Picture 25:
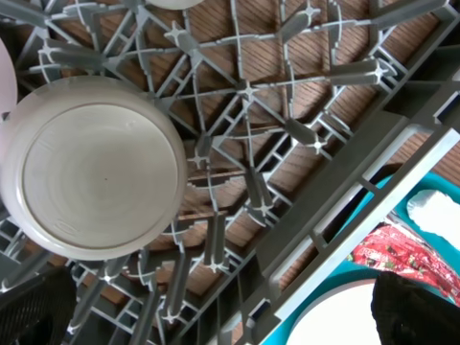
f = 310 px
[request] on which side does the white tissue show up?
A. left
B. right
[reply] B. right
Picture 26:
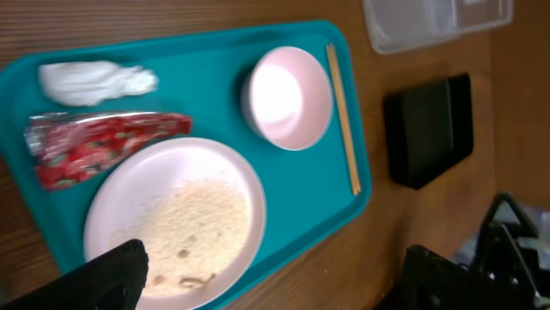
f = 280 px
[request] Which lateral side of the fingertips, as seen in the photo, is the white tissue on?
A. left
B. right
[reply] A. left
